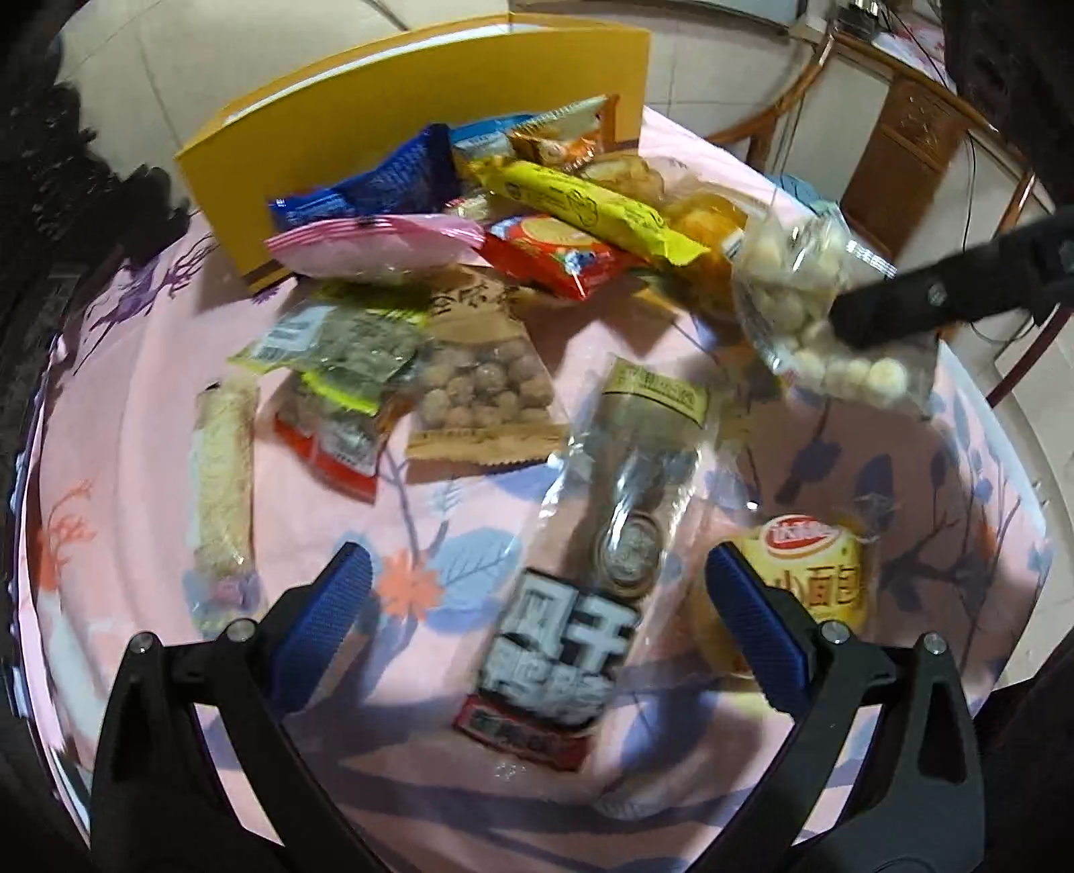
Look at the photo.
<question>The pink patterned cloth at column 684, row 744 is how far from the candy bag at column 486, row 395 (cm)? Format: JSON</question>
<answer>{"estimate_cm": 15.2}</answer>
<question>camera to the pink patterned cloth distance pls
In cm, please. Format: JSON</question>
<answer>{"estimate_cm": 10.8}</answer>
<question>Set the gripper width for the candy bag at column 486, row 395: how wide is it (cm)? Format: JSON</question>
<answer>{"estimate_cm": 5.2}</answer>
